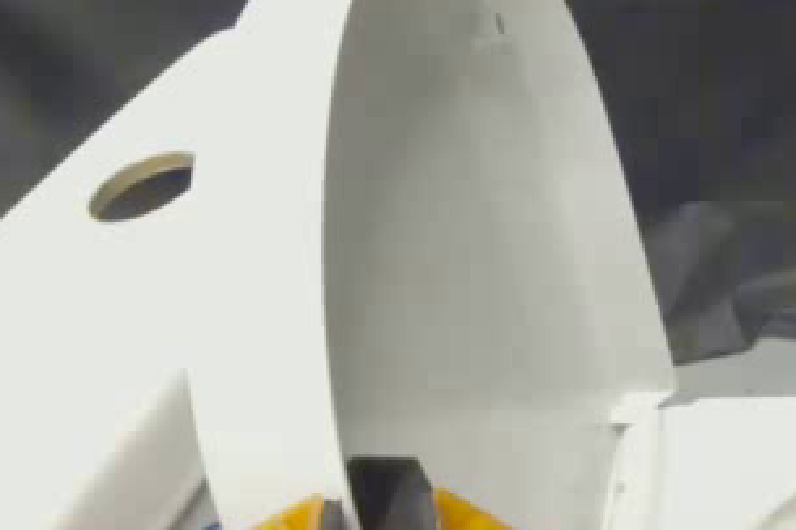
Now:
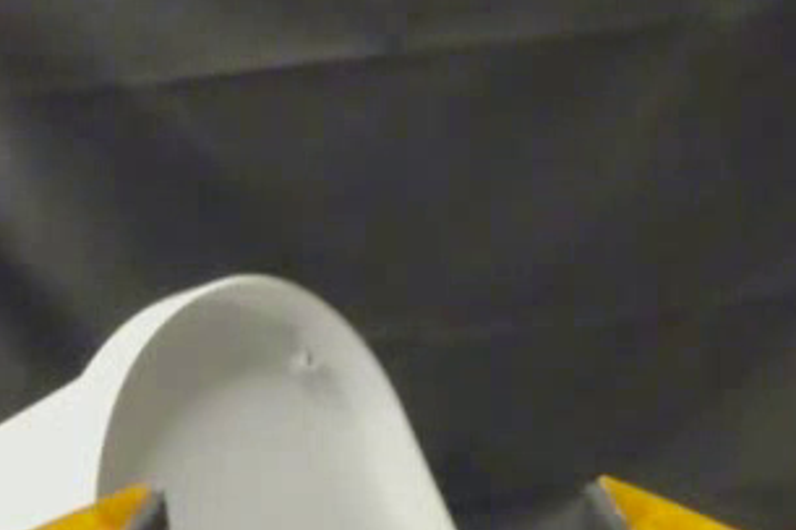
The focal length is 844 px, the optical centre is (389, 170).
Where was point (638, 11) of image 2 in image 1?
out of view
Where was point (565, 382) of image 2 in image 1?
[673, 74]
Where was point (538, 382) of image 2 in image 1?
[643, 75]
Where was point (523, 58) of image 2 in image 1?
out of view
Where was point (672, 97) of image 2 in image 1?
out of view
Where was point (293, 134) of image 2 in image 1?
out of view
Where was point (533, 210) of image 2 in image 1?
out of view
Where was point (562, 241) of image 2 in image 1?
out of view
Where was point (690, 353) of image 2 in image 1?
out of view
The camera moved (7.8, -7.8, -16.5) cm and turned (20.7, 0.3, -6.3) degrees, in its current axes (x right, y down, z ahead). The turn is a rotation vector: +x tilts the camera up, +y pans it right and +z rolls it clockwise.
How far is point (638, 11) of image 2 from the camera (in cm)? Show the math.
Match in image 1: out of view, so can't triangulate
Depth ≈ 89.8 cm
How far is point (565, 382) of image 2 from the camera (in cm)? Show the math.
Match in image 1: (673, 74)
Lens distortion: too large to triangulate
Depth ≈ 104.5 cm
